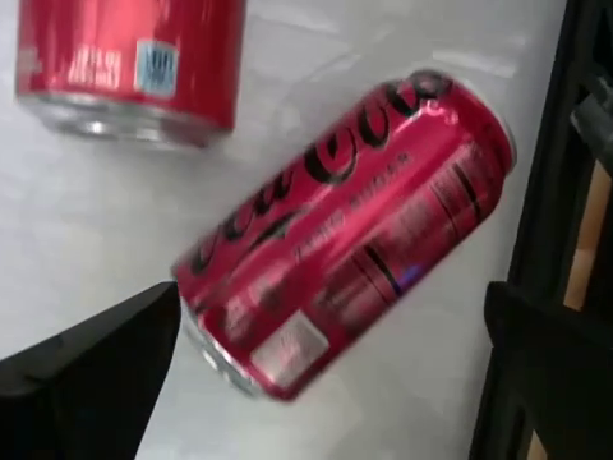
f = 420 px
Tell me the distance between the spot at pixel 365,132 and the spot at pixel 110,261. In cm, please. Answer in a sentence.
It comes to 12.0 centimeters.
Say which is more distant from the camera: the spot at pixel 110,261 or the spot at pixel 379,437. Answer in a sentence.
I think the spot at pixel 379,437.
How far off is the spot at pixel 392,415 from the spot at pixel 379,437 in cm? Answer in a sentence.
My estimate is 1.3 centimeters.
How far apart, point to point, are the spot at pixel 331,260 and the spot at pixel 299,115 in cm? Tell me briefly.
About 8.3 centimeters apart.
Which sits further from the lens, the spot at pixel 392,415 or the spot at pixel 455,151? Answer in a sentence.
The spot at pixel 392,415 lies farther out.
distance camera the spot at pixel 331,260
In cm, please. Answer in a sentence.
The spot at pixel 331,260 sits about 12.7 centimeters away.
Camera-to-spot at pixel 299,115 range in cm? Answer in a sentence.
I'd estimate 18.3 centimeters.
